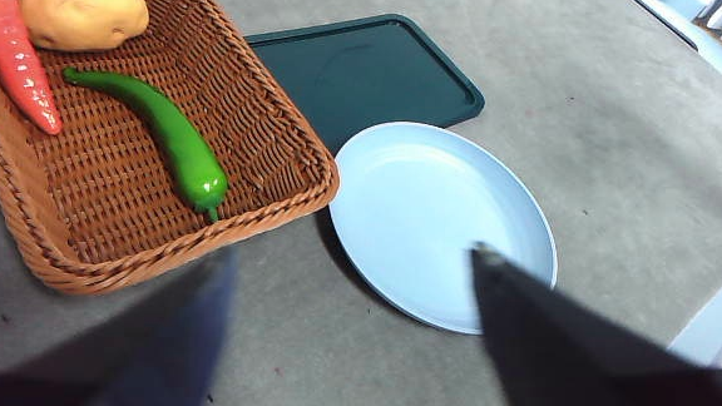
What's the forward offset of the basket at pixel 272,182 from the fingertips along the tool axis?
I'd say 10.4in.

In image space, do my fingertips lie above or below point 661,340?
The fingertips appear above point 661,340 in the picture.

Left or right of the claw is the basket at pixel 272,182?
From what I can see, left.

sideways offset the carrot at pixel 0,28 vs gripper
9.1in to the left, approximately.

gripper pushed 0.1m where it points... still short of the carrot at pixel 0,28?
yes

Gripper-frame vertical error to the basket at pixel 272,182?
Move 3.8in down.

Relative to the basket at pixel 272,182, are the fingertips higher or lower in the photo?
The fingertips are lower in the photo.

